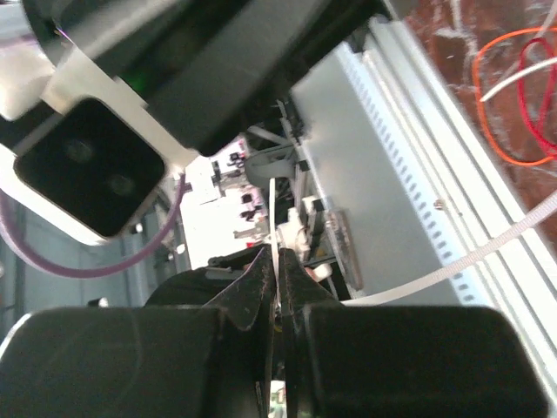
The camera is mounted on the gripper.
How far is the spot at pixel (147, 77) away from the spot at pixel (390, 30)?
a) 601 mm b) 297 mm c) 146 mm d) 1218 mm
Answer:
b)
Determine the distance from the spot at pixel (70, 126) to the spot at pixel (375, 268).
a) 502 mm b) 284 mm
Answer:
a)
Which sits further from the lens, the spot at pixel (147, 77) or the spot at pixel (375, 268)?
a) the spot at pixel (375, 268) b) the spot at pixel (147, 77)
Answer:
a)
